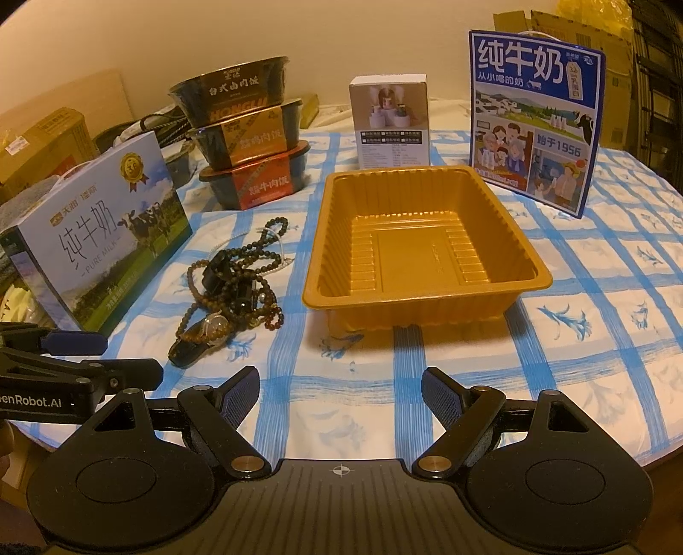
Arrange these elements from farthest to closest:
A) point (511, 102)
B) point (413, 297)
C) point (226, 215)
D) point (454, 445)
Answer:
point (226, 215)
point (511, 102)
point (413, 297)
point (454, 445)

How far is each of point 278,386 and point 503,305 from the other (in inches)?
8.49

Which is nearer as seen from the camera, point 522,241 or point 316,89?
point 522,241

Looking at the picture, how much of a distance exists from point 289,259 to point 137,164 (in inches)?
11.00

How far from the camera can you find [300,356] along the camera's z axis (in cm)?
29.0

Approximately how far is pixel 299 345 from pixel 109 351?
24.9 centimetres

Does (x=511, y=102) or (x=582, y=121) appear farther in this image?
(x=511, y=102)

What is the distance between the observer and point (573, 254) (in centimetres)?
34.3

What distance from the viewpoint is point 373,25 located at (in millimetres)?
916

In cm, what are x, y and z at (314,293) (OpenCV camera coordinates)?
(-2.1, -0.2, 26.0)

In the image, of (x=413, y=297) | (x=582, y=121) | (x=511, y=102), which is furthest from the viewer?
(x=511, y=102)

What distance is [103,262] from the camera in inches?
13.26

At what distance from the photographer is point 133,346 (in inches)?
12.62

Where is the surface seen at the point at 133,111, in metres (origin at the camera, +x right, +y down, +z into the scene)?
(-1.021, -0.906, 1.128)

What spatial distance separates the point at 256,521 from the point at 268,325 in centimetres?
29.2

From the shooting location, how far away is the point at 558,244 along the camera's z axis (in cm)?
36.2

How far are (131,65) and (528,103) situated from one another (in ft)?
5.286

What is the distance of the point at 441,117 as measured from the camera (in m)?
0.871

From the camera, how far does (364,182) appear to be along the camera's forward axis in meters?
0.436

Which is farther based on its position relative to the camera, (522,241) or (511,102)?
(511,102)

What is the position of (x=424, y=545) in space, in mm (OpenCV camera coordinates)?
(13, 38, 36)

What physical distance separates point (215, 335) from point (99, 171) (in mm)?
283

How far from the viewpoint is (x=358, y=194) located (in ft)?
1.459
